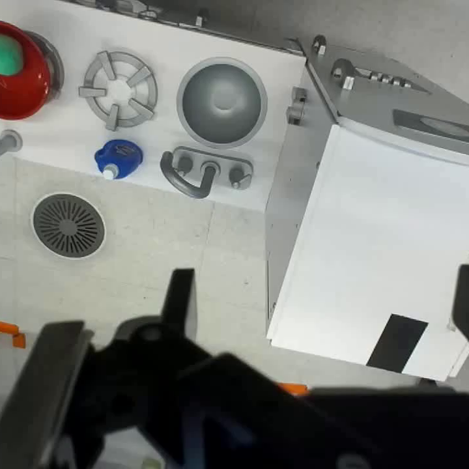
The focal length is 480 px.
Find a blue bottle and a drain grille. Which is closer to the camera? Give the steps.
Blue bottle: at (118, 158), depth ~ 82.0 cm
Drain grille: at (69, 228), depth ~ 149.8 cm
Compare the depths: 82.0 < 149.8
Answer: blue bottle
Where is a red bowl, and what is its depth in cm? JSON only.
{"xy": [8, 96], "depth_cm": 84.3}
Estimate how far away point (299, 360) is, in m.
1.73
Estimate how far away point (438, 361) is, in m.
0.60
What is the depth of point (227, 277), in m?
1.54
